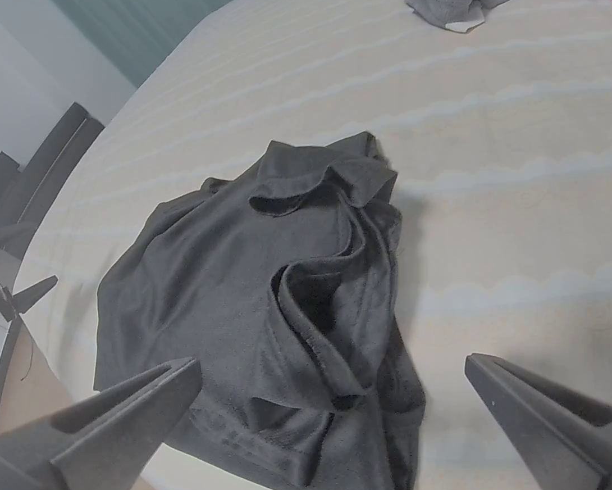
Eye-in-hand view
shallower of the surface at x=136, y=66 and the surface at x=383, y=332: the surface at x=383, y=332
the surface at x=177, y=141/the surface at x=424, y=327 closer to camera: the surface at x=424, y=327
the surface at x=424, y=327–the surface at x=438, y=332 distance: 0.8 centimeters
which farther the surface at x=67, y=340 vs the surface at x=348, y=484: the surface at x=67, y=340
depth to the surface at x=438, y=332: 14.3 centimeters
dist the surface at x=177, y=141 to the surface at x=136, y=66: 222.3 centimeters
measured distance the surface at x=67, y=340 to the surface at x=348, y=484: 40.5 centimeters
